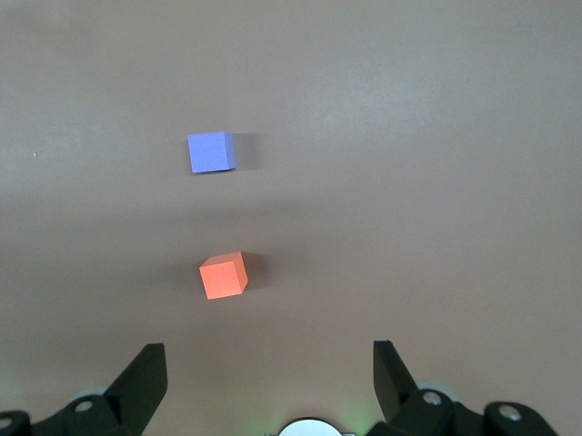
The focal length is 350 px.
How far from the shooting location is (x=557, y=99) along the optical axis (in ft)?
1.867

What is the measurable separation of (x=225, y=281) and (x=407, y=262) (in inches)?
12.93

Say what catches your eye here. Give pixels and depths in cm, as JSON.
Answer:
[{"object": "purple block", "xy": [210, 152], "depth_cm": 55.9}, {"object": "orange block", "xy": [224, 274], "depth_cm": 60.0}]

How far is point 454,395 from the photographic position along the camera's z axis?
68.8 centimetres

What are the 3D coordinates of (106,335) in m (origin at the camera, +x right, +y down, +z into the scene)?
(-0.377, 0.235, 0.706)

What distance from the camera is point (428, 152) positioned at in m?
0.599

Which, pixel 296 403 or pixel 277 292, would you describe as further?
pixel 296 403

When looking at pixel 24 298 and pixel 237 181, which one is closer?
pixel 237 181

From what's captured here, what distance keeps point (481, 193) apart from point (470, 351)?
303mm

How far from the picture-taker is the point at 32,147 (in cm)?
63.7

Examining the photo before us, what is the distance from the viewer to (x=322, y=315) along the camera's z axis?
2.202 ft

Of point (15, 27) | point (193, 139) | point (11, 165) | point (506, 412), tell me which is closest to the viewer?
point (506, 412)

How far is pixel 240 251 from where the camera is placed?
65.4 cm

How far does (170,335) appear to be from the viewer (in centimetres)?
69.8

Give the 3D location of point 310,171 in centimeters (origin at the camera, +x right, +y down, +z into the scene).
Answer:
(3.0, -8.5, 61.7)

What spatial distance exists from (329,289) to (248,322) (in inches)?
6.75

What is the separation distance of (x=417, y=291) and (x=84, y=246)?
2.091 feet

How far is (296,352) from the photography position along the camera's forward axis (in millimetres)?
690
